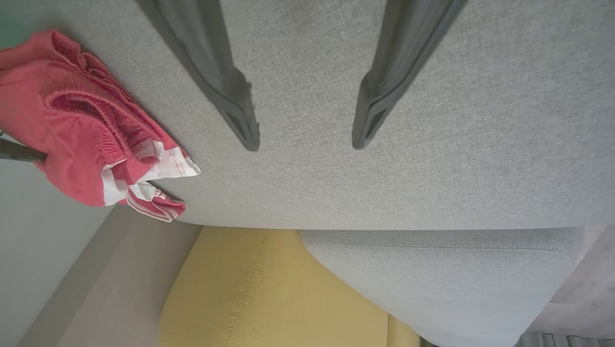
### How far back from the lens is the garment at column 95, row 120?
193 millimetres

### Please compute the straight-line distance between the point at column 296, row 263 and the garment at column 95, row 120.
575 millimetres

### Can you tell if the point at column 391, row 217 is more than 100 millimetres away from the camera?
Yes

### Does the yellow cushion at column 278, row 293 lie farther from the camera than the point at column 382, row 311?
No

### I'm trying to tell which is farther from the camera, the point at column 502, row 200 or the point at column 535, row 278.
The point at column 535, row 278

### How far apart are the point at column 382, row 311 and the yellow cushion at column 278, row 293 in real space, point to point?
868 millimetres

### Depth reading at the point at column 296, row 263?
651 millimetres

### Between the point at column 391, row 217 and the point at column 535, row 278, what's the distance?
351 millimetres

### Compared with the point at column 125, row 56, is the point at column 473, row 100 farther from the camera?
No

